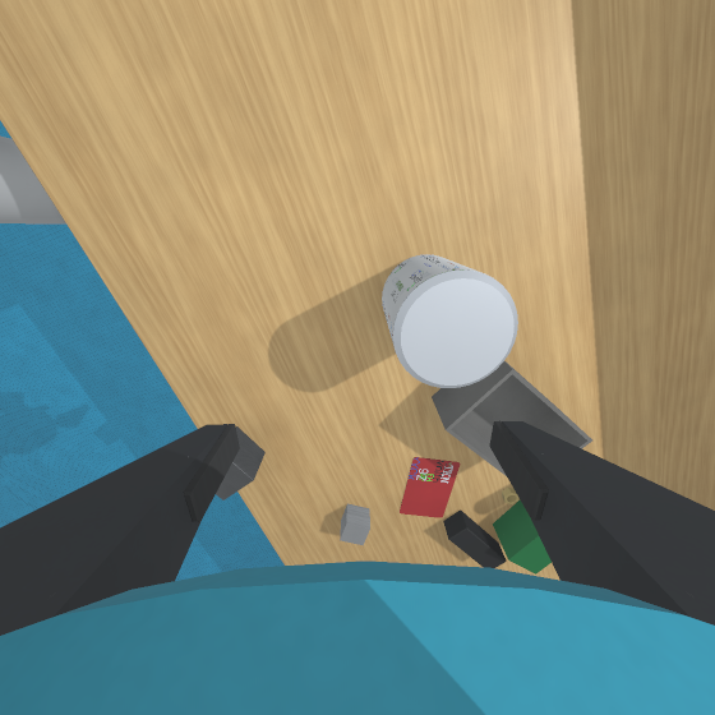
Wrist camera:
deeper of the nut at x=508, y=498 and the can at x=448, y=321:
nut
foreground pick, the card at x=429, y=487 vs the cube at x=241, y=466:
cube
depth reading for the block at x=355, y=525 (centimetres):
36.1
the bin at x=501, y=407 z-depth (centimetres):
33.0
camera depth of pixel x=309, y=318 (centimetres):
29.8
